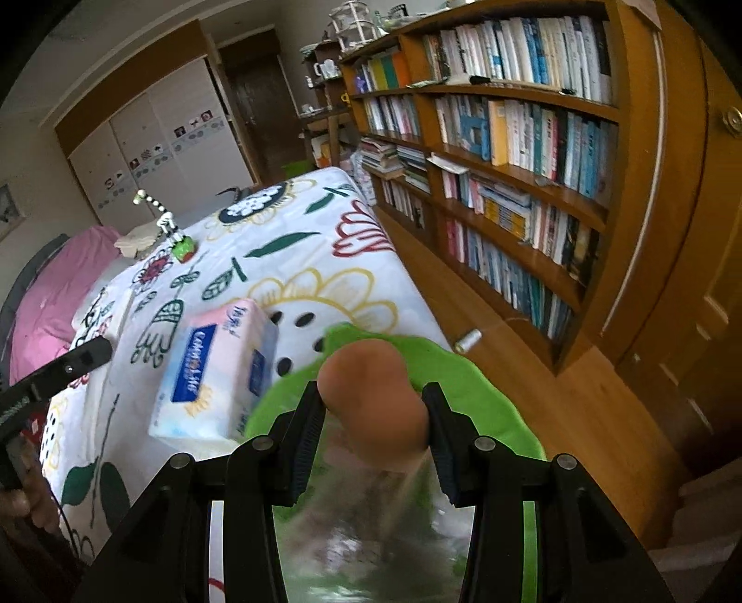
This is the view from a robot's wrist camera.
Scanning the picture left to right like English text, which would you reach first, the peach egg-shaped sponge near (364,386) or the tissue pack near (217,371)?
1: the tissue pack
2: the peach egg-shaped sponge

1

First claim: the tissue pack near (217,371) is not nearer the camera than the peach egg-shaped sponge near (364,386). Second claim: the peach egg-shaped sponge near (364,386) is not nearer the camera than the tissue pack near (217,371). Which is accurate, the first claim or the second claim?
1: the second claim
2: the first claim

2

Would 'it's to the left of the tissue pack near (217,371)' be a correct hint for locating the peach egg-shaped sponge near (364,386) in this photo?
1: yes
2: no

2

